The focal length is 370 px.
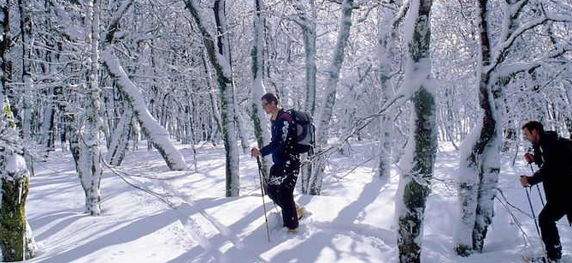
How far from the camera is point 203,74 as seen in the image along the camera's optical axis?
19211 millimetres

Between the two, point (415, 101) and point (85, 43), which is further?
point (85, 43)

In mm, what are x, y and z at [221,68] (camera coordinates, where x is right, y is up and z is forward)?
(-1377, 1353, 8091)

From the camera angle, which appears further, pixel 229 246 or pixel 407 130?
pixel 407 130

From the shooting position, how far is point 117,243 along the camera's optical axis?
5.19 meters

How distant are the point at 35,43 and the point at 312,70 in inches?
356

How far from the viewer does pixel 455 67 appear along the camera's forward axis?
11574 mm

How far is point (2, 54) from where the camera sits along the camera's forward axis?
17.7 feet

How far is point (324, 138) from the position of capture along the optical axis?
866 cm

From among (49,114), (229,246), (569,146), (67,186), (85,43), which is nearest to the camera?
(569,146)

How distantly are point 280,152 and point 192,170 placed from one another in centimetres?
1018

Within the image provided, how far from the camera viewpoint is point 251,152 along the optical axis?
508 centimetres

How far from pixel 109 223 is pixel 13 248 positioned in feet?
5.60

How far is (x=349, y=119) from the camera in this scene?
60.4 feet

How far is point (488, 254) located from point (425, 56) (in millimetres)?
2727

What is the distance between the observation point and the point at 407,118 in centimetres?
1761

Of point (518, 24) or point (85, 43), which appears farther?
point (85, 43)

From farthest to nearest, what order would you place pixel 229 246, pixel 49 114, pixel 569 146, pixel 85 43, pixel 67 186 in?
pixel 49 114
pixel 67 186
pixel 85 43
pixel 229 246
pixel 569 146

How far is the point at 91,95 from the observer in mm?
7655

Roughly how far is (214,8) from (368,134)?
5991 millimetres

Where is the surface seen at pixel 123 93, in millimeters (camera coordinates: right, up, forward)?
(-4064, 963, 9706)

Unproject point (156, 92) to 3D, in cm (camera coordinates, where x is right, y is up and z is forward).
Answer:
(-773, 239, 2295)

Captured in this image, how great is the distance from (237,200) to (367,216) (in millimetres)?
2492
